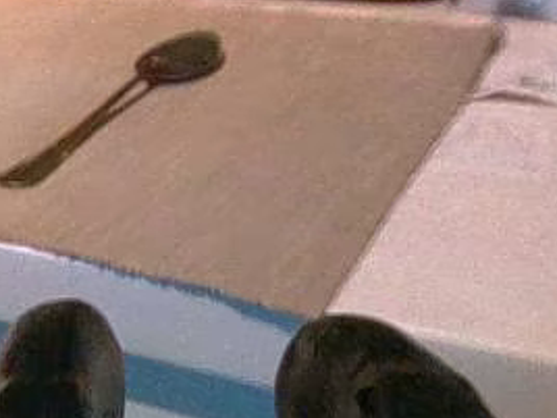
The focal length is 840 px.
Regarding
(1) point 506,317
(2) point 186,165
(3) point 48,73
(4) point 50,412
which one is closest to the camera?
(4) point 50,412

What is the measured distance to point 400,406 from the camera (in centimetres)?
7.6

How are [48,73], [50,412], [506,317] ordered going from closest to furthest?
[50,412] < [506,317] < [48,73]

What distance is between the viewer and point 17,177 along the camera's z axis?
0.34 m

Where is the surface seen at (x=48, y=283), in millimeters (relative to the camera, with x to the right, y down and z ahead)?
(-79, 26, 282)

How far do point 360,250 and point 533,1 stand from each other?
0.895 ft

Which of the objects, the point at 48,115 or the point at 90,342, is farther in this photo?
the point at 48,115

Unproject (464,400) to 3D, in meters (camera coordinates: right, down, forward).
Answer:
(0.017, 0.018, 0.080)

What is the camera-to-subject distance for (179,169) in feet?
1.12

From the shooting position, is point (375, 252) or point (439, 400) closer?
point (439, 400)

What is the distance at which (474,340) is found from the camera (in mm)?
249

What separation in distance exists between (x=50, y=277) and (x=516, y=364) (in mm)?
149

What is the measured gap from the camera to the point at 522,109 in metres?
0.40

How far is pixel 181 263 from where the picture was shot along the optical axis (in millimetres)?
276

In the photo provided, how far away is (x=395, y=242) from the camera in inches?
11.64

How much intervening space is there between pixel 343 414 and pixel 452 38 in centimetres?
41.9

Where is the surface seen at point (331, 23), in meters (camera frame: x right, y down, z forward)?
(0.028, -0.104, 0.500)

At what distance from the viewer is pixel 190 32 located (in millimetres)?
492

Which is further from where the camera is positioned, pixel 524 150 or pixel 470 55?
pixel 470 55

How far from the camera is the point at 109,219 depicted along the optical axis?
0.993 ft

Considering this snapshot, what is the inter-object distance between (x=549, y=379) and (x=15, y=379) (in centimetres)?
19.8
